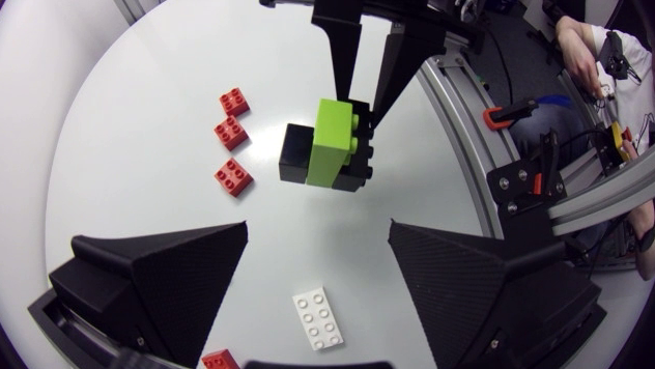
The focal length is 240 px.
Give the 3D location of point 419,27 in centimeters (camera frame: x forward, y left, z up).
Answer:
(11.6, -6.0, 9.7)

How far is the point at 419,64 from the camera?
129mm

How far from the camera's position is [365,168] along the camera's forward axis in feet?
0.499

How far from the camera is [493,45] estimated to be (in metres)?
1.306

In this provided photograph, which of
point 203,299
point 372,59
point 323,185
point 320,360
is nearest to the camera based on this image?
point 203,299

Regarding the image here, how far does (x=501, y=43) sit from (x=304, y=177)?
2.179 metres

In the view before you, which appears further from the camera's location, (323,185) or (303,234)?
(303,234)

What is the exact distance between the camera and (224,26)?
0.361 meters

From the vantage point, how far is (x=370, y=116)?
16.7cm

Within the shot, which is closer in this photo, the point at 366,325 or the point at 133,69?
the point at 366,325

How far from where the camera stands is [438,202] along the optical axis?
0.253m

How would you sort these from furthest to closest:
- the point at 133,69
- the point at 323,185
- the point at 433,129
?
the point at 133,69 > the point at 433,129 > the point at 323,185

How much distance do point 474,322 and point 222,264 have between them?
92 mm

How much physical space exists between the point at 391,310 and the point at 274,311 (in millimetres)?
124

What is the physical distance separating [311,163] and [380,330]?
199 mm

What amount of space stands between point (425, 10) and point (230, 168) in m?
0.239

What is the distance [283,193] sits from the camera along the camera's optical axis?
260mm

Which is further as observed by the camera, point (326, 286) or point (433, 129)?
point (433, 129)

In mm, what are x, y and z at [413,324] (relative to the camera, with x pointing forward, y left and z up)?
(213, -95, -155)

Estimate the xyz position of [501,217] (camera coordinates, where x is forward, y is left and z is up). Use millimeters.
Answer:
(204, -189, -39)

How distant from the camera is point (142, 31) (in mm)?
397

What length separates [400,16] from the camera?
11.8cm

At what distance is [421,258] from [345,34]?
0.414 ft
